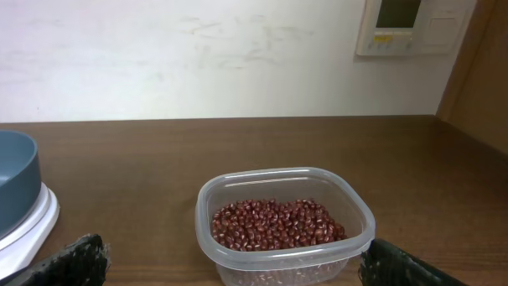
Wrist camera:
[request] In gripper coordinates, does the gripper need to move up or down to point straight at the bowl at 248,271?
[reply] down
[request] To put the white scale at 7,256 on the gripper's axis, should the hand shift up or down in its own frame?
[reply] down
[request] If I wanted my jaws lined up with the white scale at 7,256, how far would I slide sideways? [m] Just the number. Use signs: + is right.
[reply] -0.226
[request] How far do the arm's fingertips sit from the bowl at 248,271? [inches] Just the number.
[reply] 5.5
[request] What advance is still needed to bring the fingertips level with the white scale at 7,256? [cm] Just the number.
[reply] 12.4
